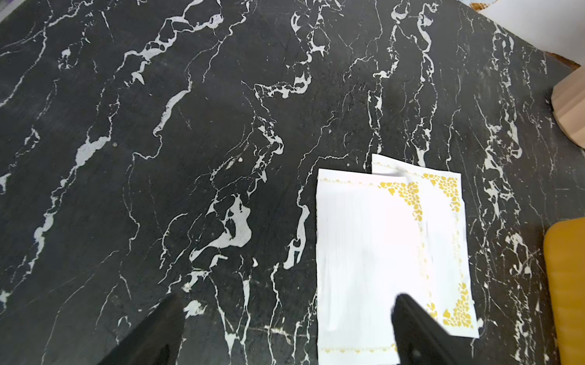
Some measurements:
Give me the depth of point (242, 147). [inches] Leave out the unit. 8.9
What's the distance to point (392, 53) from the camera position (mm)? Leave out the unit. 307
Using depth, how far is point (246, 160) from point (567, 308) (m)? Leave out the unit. 0.330
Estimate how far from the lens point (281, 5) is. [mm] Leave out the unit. 279
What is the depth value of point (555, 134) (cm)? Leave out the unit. 35.5
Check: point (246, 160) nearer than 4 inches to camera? nope
